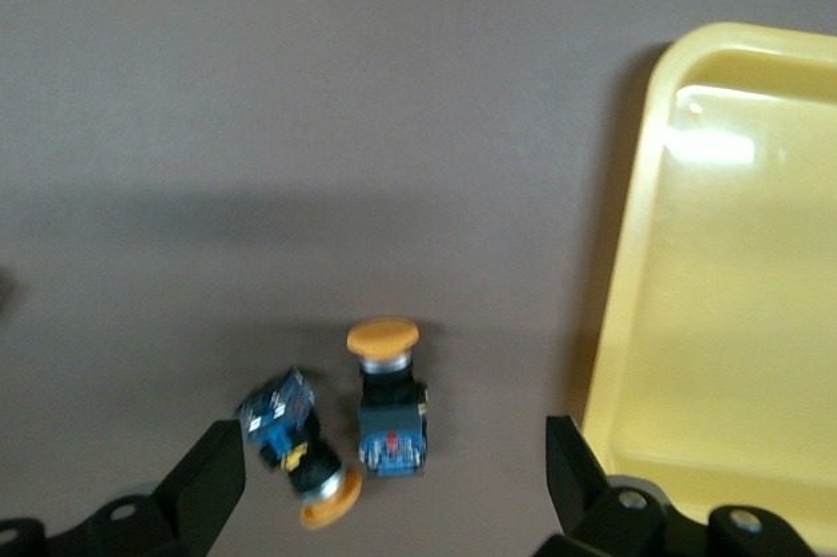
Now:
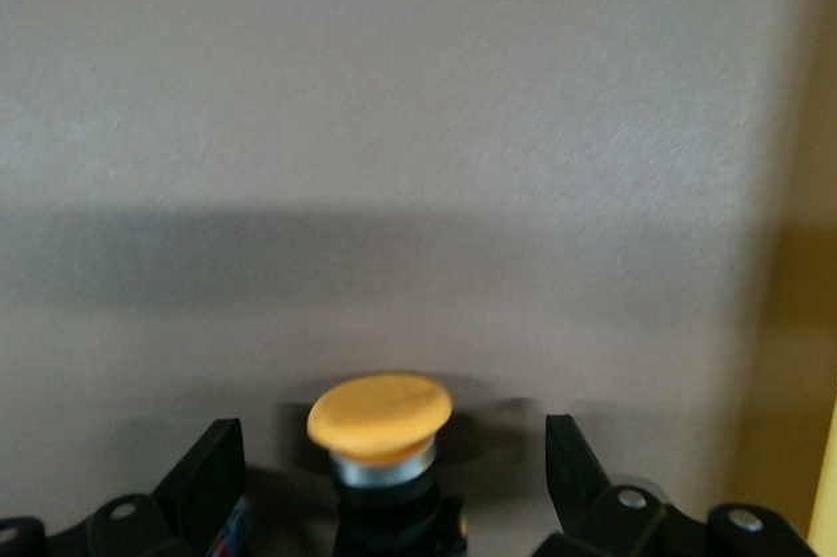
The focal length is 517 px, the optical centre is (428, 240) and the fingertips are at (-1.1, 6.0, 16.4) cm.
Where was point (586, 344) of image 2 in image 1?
[491, 294]
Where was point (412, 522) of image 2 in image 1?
[400, 390]
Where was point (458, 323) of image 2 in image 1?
[417, 276]
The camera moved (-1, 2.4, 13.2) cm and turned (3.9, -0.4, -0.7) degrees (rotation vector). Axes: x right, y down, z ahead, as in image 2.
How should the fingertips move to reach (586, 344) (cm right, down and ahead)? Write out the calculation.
Match in image 1: (491, 294)
Lens distortion: small
Without the rotation = (491, 294) rotated by (-3.9, 0.4, 0.7) degrees = (494, 331)
Disparity in x = 494 - 586 = -92 px
Pixels from centre = 494 - 428 = 66 px
Depth = (focal length * move right - pixels from centre * move ahead) / disparity = (517 * (-1) - 66 * 13.2) / (-92) = (-517 - 871.2) / (-92) = -1388.2 / (-92) = 15.1 cm
Right of the camera = (x - centre x) * depth / focal length = (586 - 428) * 15.1 / 517 = 4.6 cm
Down from the camera = (y - centre y) * depth / focal length = (344 - 240) * 15.1 / 517 = 3.0 cm
From the fingertips = (right, down, depth) - fingertips = (4.6, 3.0, 15.1) - (-1.1, 6.0, 16.4) = (5.7, -3.0, -1.3) cm
Between the fingers? no
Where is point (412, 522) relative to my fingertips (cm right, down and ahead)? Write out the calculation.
Match in image 1: (400, 390)
Lens distortion: small
Without the rotation = (400, 390) rotated by (-3.9, 0.4, 0.7) degrees = (401, 429)
Disparity in y = 429 - 522 = -93 px
Pixels from centre = 429 - 240 = 189 px
Depth = (focal length * move down - pixels from centre * move ahead) / disparity = (517 * 2.4 - 189 * 13.2) / (-93) = (1240.8 - 2494.8) / (-93) = -1254 / (-93) = 13.5 cm
Right of the camera = (x - centre x) * depth / focal length = (412 - 428) * 13.5 / 517 = -0.4 cm
Down from the camera = (y - centre y) * depth / focal length = (522 - 240) * 13.5 / 517 = 7.4 cm
From the fingertips = (right, down, depth) - fingertips = (-0.4, 7.4, 13.5) - (-1.1, 6.0, 16.4) = (0.7, 1.4, -2.9) cm
Between the fingers? maybe
